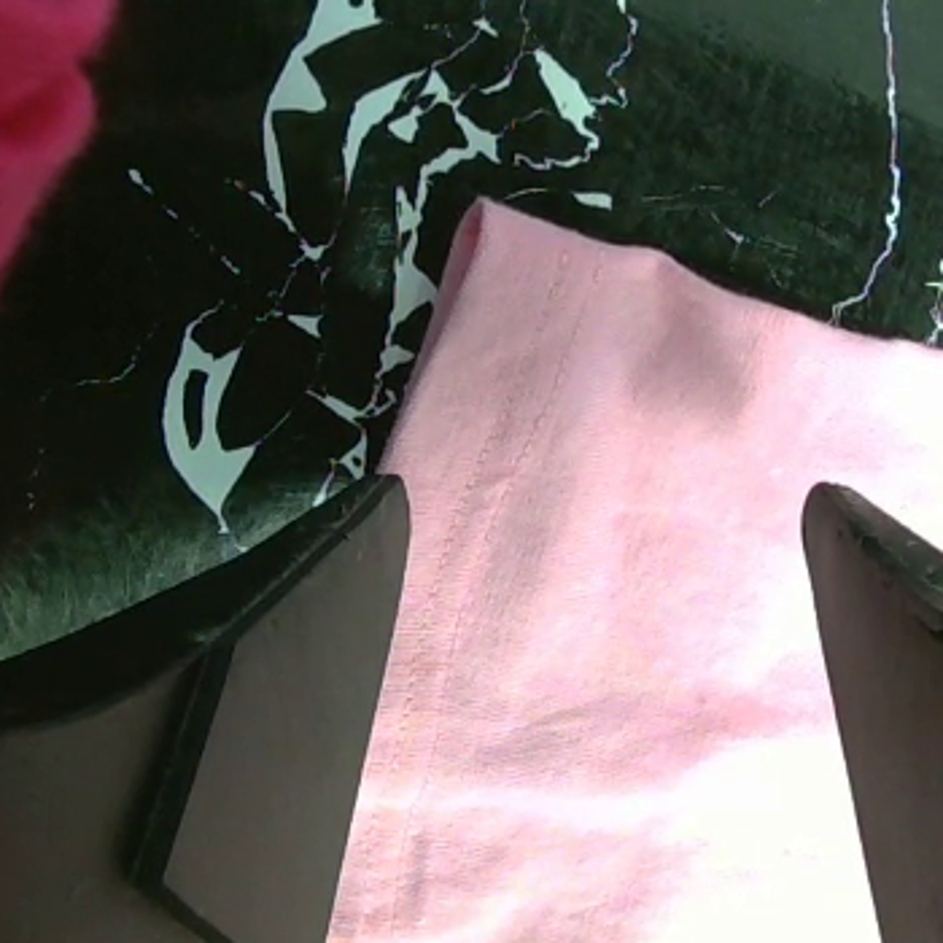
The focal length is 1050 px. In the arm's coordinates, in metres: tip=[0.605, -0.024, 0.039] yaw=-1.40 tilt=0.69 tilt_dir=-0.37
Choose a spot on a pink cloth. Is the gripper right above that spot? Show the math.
Pink cloth: at (604, 809)
Going straight down, the gripper lands at: (548, 448)
Error right in the image: about 0.012 m
Error up in the image: about -0.074 m
Image right, in the arm's axes = (cos(yaw), sin(yaw)) = (cos(-1.40), sin(-1.40)) = (0.170, -0.985)
Image up, in the arm's axes = (-sin(yaw), cos(yaw)) = (0.985, 0.170)
Move = error right * image right + error up * image up = 0.012 * (0.170, -0.985) + (-0.074) * (0.985, 0.170) = (-0.071, -0.024) m
Goal = tip + move = (0.605, -0.024) + (-0.071, -0.024) = (0.534, -0.048) m
Length of the move = sqrt((-0.071)^2 + (-0.024)^2) = 0.075 m
Lined up (within 0.02 m)? 0.075 >= 0.02, so no
